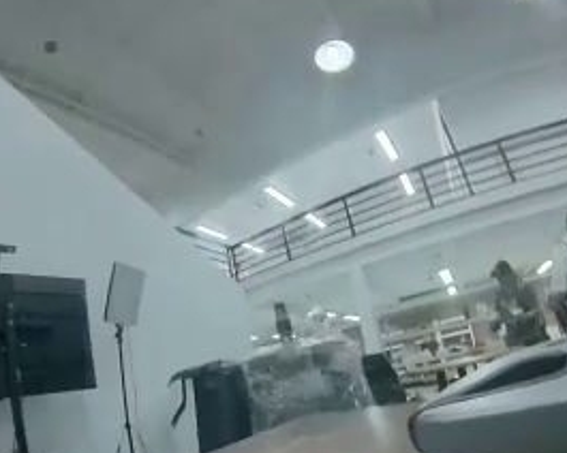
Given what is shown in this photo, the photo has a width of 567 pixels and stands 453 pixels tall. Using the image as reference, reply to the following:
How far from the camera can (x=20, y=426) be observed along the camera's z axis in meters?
1.09

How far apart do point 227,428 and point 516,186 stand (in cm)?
429.5

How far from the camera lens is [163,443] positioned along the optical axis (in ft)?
6.50

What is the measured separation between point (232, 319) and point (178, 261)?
83.8 cm

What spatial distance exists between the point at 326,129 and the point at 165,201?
366.3 centimetres

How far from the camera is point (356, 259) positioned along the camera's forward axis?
183.54 inches

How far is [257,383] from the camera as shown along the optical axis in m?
1.44

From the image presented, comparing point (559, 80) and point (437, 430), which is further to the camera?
point (559, 80)

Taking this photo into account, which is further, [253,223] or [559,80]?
[253,223]

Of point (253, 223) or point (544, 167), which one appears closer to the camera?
point (544, 167)

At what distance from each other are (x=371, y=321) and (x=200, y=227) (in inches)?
198.35

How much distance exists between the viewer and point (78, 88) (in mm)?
4700

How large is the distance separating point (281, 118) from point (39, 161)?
164.21 inches

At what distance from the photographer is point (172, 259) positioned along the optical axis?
2991mm

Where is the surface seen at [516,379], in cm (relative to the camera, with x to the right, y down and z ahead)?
(13.0, 7.6, 13.8)

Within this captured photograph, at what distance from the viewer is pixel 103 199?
8.541 ft

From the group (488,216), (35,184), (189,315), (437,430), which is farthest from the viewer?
(488,216)

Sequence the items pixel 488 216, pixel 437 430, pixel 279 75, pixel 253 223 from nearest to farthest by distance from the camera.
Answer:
pixel 437 430
pixel 488 216
pixel 279 75
pixel 253 223

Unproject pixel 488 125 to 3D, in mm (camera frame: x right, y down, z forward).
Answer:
(3133, -1787, 4758)

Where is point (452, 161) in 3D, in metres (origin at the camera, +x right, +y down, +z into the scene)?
(2.645, -1.167, 5.011)

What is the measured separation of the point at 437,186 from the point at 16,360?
5029 mm

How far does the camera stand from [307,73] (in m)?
5.19

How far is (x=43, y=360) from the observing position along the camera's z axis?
1410 millimetres
